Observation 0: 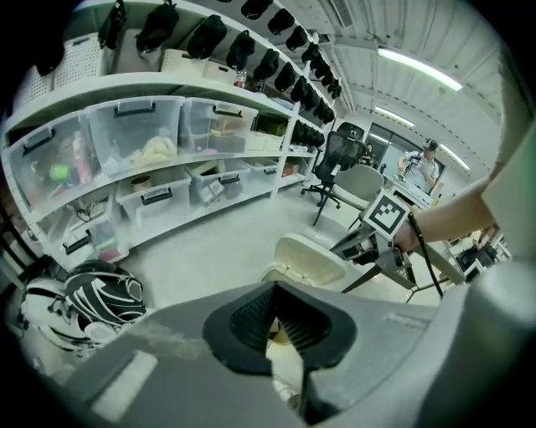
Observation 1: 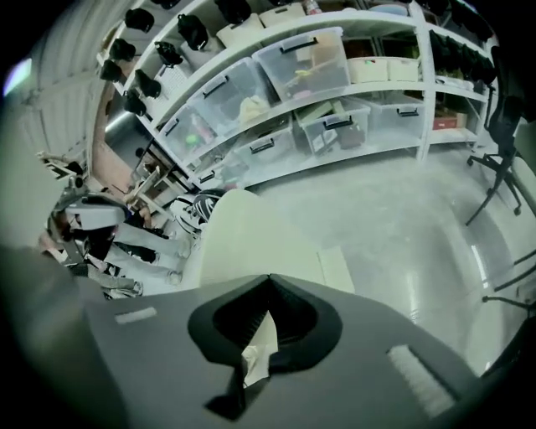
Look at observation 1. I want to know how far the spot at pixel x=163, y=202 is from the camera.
Approximately 263.5 centimetres

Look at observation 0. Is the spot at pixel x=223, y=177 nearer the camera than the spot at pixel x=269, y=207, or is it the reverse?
The spot at pixel x=223, y=177

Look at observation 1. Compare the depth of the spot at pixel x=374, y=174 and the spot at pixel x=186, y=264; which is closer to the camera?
The spot at pixel x=374, y=174

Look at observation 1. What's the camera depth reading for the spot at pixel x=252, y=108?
Approximately 56.5 centimetres

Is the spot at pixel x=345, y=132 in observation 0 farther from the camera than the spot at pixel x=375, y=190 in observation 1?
Yes

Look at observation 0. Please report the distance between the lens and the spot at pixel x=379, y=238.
Approximately 18.8 centimetres

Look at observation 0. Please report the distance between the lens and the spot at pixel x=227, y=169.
Approximately 106.0 centimetres

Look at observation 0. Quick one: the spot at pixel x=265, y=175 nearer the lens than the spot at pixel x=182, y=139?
No

